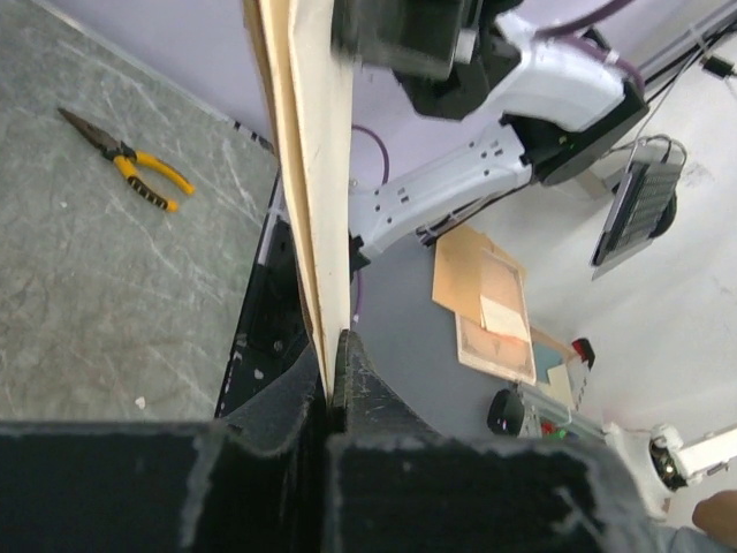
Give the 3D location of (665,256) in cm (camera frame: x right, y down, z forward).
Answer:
(78.0, -5.3, 131.2)

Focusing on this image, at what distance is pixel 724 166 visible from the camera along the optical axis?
1.056 metres

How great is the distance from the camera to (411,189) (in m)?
0.518

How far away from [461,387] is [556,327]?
88.9 centimetres

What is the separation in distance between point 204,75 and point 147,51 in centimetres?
8.1

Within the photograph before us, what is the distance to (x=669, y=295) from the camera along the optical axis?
1.459 m

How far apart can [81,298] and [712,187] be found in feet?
4.070

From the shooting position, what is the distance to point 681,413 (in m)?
2.054

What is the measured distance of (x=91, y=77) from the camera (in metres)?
0.599

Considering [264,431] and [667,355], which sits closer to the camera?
[264,431]

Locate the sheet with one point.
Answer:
(317, 173)

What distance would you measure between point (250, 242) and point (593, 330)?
1.293 m

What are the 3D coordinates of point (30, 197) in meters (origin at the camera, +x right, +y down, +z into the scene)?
(-0.333, -0.078, 0.480)

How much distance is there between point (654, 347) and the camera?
5.474 feet

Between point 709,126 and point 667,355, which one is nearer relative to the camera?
point 709,126

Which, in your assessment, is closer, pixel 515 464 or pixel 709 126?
pixel 515 464

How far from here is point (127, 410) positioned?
17.63 inches

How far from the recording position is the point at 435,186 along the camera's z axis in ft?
1.677
